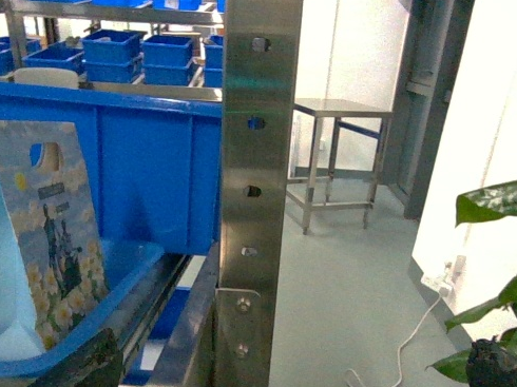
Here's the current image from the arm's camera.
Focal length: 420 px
By how much should the gripper move forward to bring its tips level with the bag @ (31,240)? 151 mm
From the wrist camera, does the bag @ (31,240) show up left or right of the gripper? left
